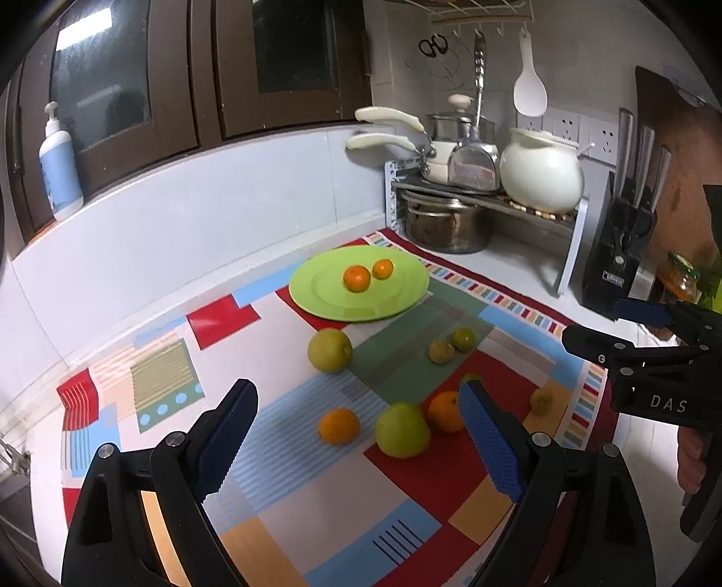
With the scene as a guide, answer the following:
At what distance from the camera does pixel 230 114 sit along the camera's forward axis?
14.07 inches

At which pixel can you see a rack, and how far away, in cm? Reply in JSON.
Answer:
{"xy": [497, 199], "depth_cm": 41.8}

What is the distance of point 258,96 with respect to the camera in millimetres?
371

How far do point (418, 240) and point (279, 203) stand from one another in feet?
0.93

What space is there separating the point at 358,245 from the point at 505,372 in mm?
354

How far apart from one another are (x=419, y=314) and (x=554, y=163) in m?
0.31

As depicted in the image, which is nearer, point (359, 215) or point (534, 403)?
point (534, 403)

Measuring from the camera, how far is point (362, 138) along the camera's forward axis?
0.44 m

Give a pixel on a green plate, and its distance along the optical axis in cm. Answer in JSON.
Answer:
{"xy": [397, 300], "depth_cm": 39.3}

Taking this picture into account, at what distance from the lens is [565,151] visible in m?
0.28

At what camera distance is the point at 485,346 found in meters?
0.32

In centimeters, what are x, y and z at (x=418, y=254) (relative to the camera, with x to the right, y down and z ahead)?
(12.0, -10.2, 52.9)

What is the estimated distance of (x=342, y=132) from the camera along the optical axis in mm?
455

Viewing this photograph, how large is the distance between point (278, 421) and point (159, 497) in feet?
0.76

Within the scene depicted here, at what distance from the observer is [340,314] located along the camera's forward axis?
373 millimetres

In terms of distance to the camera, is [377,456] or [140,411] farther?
[140,411]

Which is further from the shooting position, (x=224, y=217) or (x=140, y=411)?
(x=224, y=217)

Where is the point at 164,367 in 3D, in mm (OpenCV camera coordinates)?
(-278, 87, 320)

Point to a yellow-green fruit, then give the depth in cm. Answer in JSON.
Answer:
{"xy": [330, 350], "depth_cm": 28.5}

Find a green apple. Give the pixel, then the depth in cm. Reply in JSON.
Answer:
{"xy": [402, 431], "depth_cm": 20.1}

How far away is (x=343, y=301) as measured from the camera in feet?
1.34

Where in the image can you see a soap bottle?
(61,170)
